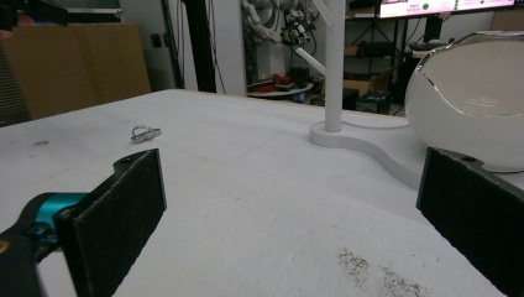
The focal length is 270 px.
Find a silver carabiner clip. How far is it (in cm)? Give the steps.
Location: (146, 135)
Edge pixels: (132, 134), (160, 134)
Size in pixels = 160 - 132 = 28 px
Real size: about 4.4 cm
Depth = focal length * real size / size in pixels = 270 * 4.4 / 28 = 42.4 cm
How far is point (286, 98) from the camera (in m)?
2.896
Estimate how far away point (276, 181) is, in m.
0.257
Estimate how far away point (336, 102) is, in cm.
31.7
